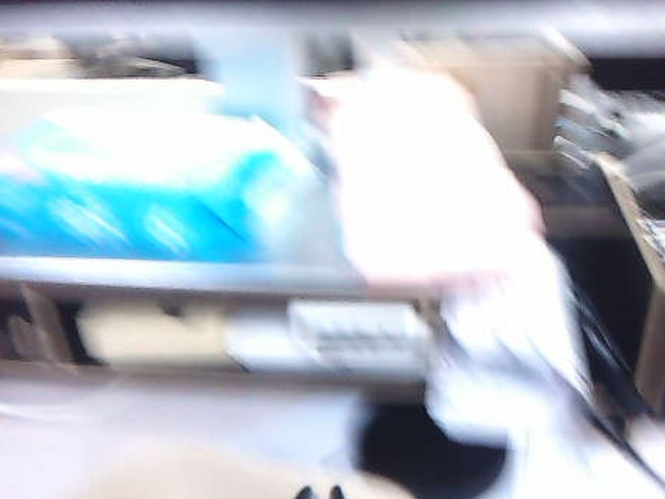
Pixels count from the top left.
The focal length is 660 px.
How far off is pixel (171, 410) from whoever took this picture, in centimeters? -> roughly 46.7 centimeters
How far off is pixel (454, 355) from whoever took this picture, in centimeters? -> roughly 38.5 centimeters
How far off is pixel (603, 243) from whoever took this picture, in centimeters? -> roughly 43.0 centimeters
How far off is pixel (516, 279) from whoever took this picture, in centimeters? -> roughly 37.5 centimeters
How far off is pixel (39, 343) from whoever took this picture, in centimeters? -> roughly 44.1 centimeters
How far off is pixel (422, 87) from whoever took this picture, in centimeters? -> roughly 47.3 centimeters
